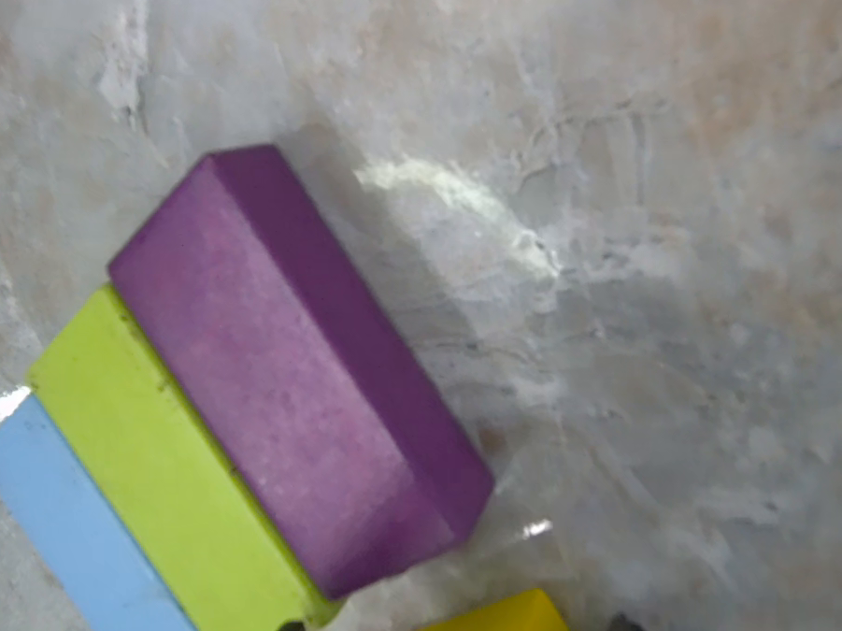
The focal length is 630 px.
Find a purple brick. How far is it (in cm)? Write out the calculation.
Pixel: (255, 309)
Opposite edges: (176, 188), (422, 561)
Size in pixels = sqrt((422 - 176)**2 + (561 - 188)**2) = 447 px
Real size ~ 5.8 cm
Depth = focal length * real size / size in pixels = 630 * 5.8 / 447 = 8.2 cm
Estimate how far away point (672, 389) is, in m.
0.083
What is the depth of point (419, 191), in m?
0.088
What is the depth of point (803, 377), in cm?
7.6
